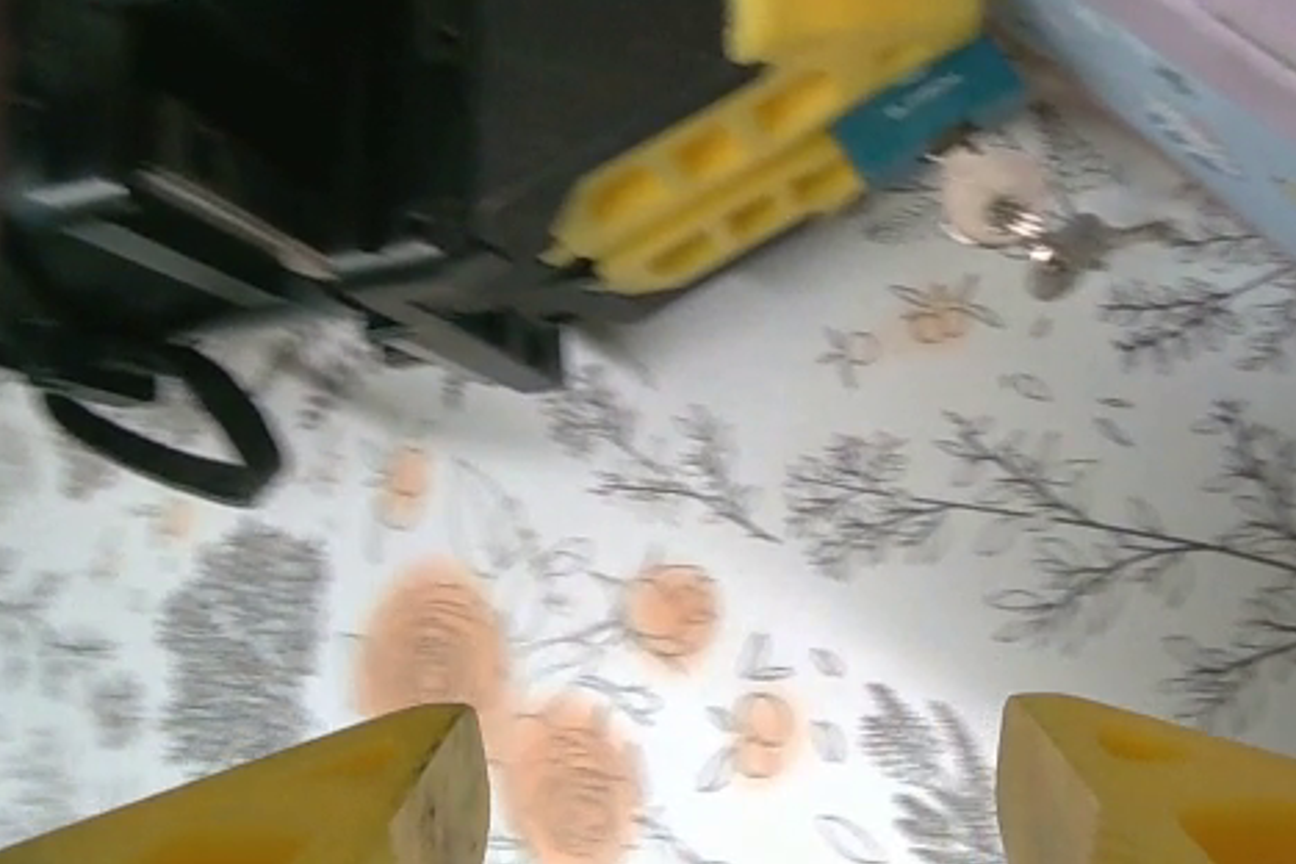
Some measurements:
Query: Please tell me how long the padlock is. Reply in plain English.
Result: Somewhere around 24mm.
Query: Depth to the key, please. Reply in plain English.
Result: About 177mm from the camera.
